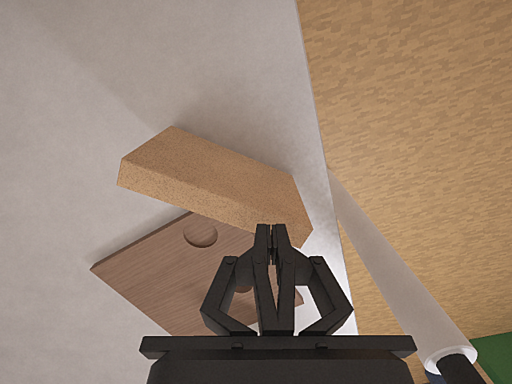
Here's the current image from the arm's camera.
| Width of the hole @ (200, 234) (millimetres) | 43 |
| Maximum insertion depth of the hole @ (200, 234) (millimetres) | 5 |
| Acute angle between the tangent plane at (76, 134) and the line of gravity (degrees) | 90 |
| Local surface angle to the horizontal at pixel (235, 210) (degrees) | 0 |
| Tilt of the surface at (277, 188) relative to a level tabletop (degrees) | 90 |
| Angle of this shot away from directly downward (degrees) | 27 |
